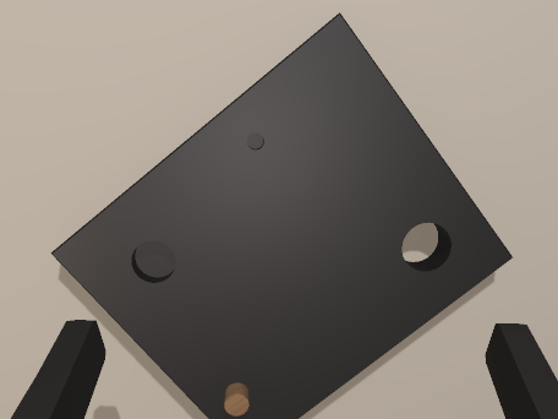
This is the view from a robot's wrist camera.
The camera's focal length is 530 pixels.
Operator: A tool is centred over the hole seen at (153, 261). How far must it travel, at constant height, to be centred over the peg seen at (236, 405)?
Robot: approximately 5 centimetres
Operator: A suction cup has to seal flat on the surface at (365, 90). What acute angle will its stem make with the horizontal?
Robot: approximately 90 degrees
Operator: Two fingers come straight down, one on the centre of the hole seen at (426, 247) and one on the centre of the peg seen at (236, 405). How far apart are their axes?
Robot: approximately 8 centimetres
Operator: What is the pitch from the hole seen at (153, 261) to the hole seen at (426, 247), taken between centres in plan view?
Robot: approximately 8 centimetres
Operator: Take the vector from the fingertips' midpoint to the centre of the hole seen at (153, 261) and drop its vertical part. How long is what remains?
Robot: approximately 4 centimetres
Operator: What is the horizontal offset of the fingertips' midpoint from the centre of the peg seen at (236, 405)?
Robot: approximately 4 centimetres
